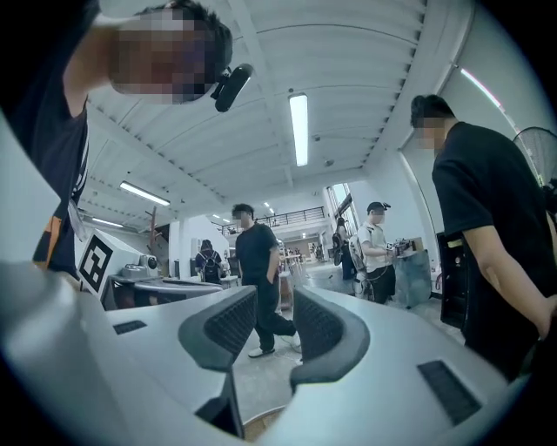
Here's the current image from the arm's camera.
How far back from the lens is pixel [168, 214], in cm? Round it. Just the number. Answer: 345
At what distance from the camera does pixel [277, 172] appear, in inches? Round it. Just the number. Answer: 112
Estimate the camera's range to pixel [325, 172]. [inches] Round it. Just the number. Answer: 126
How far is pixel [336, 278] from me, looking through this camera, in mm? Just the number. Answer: 3243
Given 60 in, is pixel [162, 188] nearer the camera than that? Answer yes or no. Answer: No.
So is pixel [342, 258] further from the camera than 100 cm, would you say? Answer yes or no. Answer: Yes.
